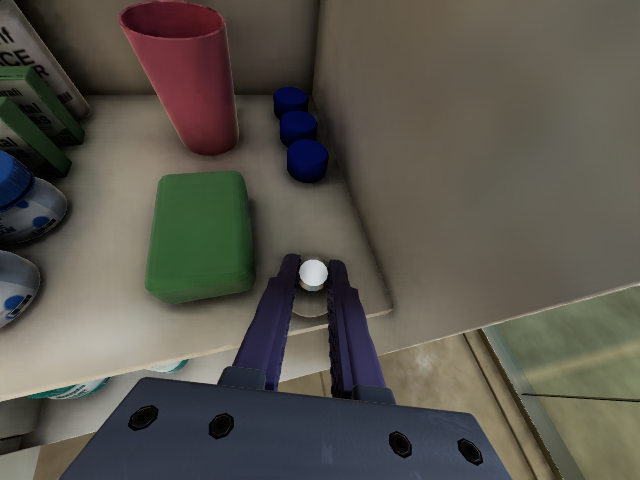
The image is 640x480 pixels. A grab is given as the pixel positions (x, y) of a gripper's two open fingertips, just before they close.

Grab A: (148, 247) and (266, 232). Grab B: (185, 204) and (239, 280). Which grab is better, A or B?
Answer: A

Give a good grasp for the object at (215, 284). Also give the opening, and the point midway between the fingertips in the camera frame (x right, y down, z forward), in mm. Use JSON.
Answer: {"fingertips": [[147, 242], [267, 231]], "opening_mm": 89, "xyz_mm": [-87, -2, 186]}

